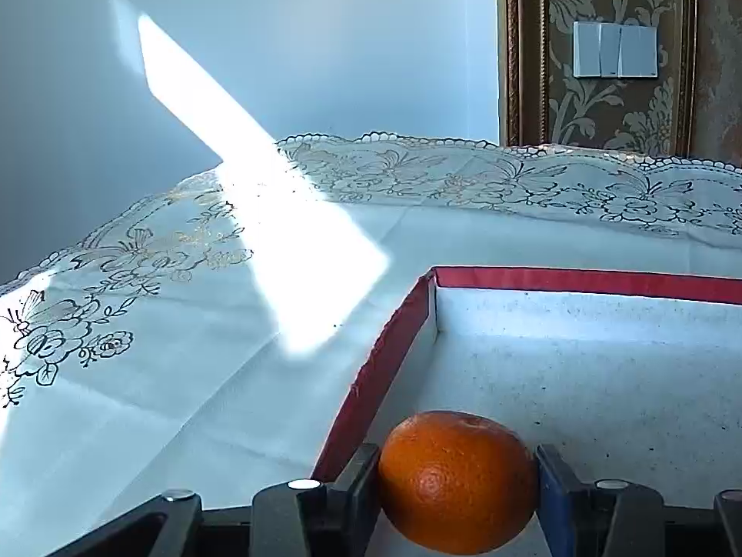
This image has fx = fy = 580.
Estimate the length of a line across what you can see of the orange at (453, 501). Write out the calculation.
Real size ≈ 3.4 cm
Edge pixels: (443, 551), (471, 415)
Size in pixels = √((471 − 443)² + (551 − 415)²) = 139 px
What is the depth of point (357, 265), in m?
0.35
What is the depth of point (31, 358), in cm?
26.4
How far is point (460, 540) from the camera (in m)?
0.13
